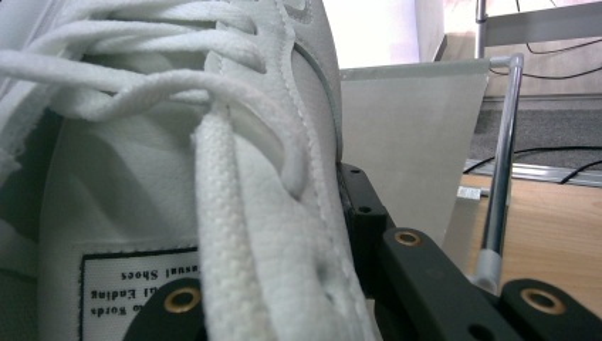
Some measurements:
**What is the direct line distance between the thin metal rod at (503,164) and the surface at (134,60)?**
22.5 cm

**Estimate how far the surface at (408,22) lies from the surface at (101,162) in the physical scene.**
185.9 cm

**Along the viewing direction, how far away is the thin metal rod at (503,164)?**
21.1 cm

